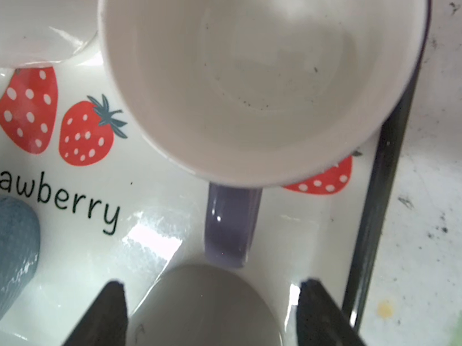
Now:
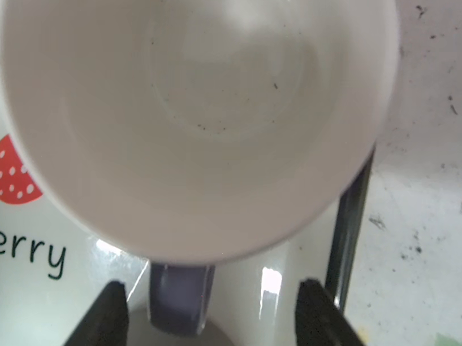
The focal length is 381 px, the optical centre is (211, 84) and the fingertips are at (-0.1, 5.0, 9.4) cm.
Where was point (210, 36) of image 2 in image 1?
[257, 24]
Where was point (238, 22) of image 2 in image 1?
[284, 12]
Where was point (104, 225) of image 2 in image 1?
[180, 152]
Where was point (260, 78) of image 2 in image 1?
[301, 62]
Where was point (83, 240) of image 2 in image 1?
[136, 202]
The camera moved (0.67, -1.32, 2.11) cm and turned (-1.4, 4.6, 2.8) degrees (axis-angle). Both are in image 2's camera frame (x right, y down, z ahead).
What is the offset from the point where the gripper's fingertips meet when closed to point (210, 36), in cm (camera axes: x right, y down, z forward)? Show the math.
Same point in image 1: (257, 24)
Lens distortion: small
Without the rotation = (257, 24) rotated by (1.4, -4.6, -2.8) degrees = (223, 13)
Shift in y = 13 - 36 = -23 px
Pixels from centre = 13 - 84 = -71 px
Depth = (focal length · move down - pixels from centre · move ahead) / shift = (381 · (-1.32) - (-71) · 2.11) / (-23) = (-502.92 - (-149.81)) / (-23) = -353.11 / (-23) = 15.4 cm
Right of the camera = (x - centre x) · depth / focal length = (210 - 211) · 15.4 / 381 = 0.0 cm
Down from the camera = (y - centre y) · depth / focal length = (36 - 84) · 15.4 / 381 = -1.9 cm
From the fingertips = (right, down, depth) - fingertips = (0.0, -1.9, 15.4) - (-0.1, 5.0, 9.4) = (0.1, -6.9, 6.0) cm
If I closed now, would that point be between the fingertips? no
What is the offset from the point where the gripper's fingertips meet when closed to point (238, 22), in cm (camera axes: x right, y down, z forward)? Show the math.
Same point in image 1: (284, 12)
Lens distortion: small
Without the rotation = (284, 12) rotated by (1.4, -4.6, -2.8) degrees = (249, 0)
Shift in y = 0 - 22 = -22 px
Pixels from centre = 0 - 84 = -84 px
Depth = (focal length · move down - pixels from centre · move ahead) / shift = (381 · (-1.32) - (-84) · 2.11) / (-22) = (-502.92 - (-177.24)) / (-22) = -325.68 / (-22) = 14.8 cm
Right of the camera ≈ 1.1 cm
Down from the camera ≈ -2.2 cm
From the fingertips = (right, down, depth) - fingertips = (1.1, -2.2, 14.8) - (-0.1, 5.0, 9.4) = (1.2, -7.2, 5.4) cm
If I closed now, would that point be between the fingertips? no
